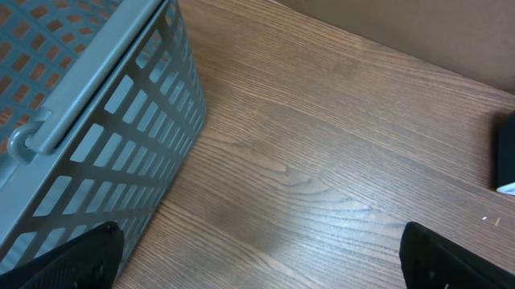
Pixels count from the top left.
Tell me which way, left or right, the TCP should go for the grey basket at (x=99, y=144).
left
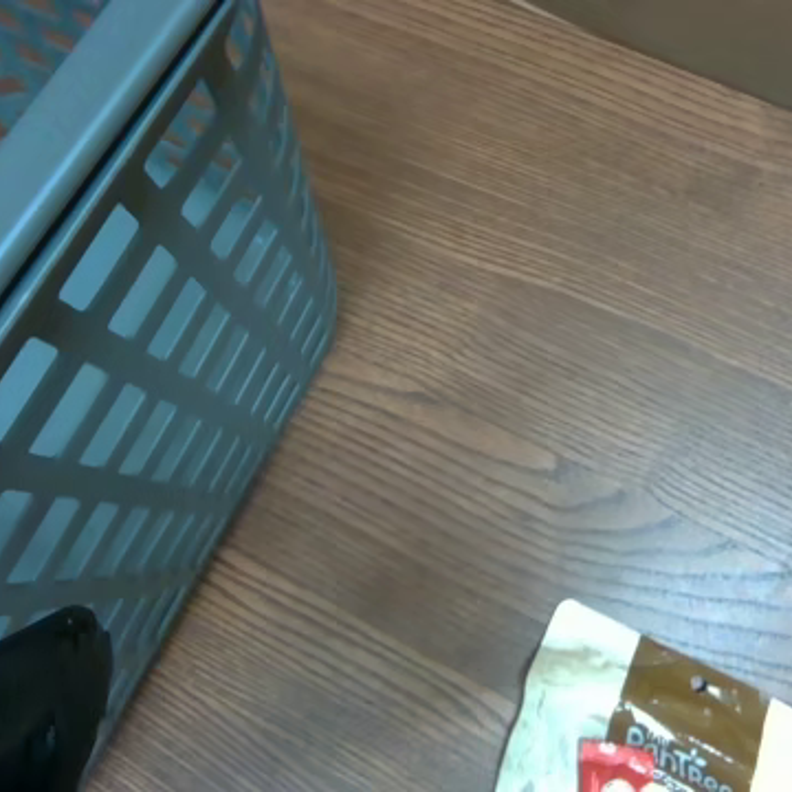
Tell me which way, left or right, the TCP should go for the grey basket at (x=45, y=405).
left
